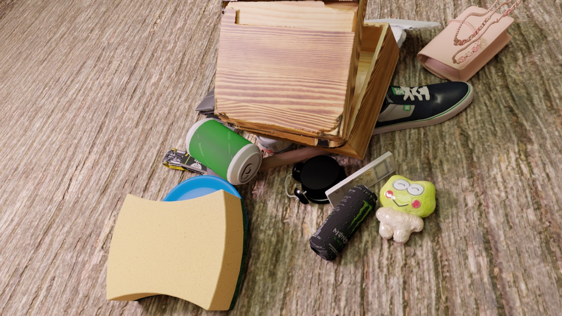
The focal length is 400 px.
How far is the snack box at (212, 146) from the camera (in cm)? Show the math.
Edge pixels: (186, 135), (246, 173)
Actual span ≈ 16.4 cm
Span in the image = √((246 − 186)² + (173 − 135)²) = 71 px
Distance = focal length × actual span / span in the image = 400 × 16.4 / 71 = 92.4 cm
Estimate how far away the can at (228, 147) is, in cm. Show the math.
Edge pixels: (189, 129), (256, 173)
Actual span ≈ 15.7 cm
Span in the image = √((256 − 189)² + (173 − 129)²) = 80 px
Distance = focal length × actual span / span in the image = 400 × 15.7 / 80 = 78.5 cm
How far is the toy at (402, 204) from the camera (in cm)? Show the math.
Edge pixels: (401, 175), (401, 243)
Actual span ≈ 11.2 cm
Span in the image = 243 − 175 = 68 px
Distance = focal length × actual span / span in the image = 400 × 11.2 / 68 = 65.9 cm
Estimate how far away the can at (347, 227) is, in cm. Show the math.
Edge pixels: (370, 189), (317, 254)
Actual span ≈ 14.2 cm
Span in the image = √((370 − 317)² + (254 − 189)²) = 84 px
Distance = focal length × actual span / span in the image = 400 × 14.2 / 84 = 67.6 cm
